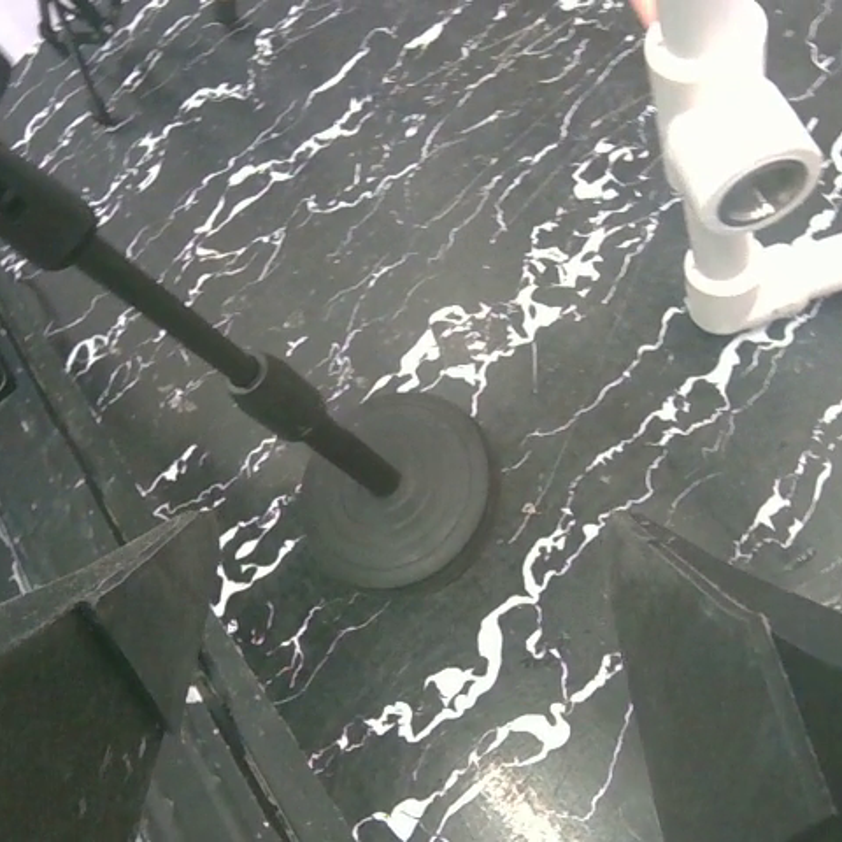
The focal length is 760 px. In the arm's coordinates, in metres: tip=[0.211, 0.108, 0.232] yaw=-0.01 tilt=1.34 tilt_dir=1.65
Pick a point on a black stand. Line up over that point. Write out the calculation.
Black stand: pixel (393, 507)
Going straight down, the gripper lands at: (580, 672)
Offset right in the picture ≈ -0.083 m
Offset up in the picture ≈ 0.083 m
Picture right, in the arm's axes = (cos(yaw), sin(yaw)) = (cos(-0.01), sin(-0.01)) = (1.000, -0.010)
Picture up, in the arm's axes = (-sin(yaw), cos(yaw)) = (0.010, 1.000)
Move = offset right * picture right + offset up * picture up = -0.083 * (1.000, -0.010) + 0.083 * (0.010, 1.000) = (-0.082, 0.084) m
Goal = tip + move = (0.211, 0.108) + (-0.082, 0.084) = (0.129, 0.192) m
Distance to move = sqrt((-0.082)^2 + 0.084^2) = 0.117 m
Already lined up (within 0.02 m)? 0.117 >= 0.02, so no
